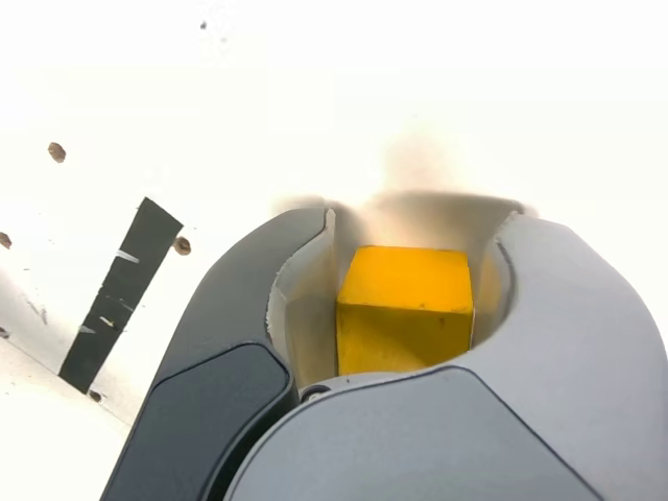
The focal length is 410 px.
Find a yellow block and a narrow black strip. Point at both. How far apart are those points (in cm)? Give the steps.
Yellow block: pixel (404, 303), depth ≈ 11.8 cm
Narrow black strip: pixel (153, 230), depth ≈ 17.7 cm
Gap across the image ≈ 10.1 cm
Depth gap = 17.7 - 11.8 = 5.9 cm
Total distance = sqrt(gap across the image^2 + depth gap^2) = sqrt(10.1^2 + 5.9^2) = 11.7 cm
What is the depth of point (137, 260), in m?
0.187
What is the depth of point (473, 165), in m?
0.135
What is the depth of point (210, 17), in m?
0.133
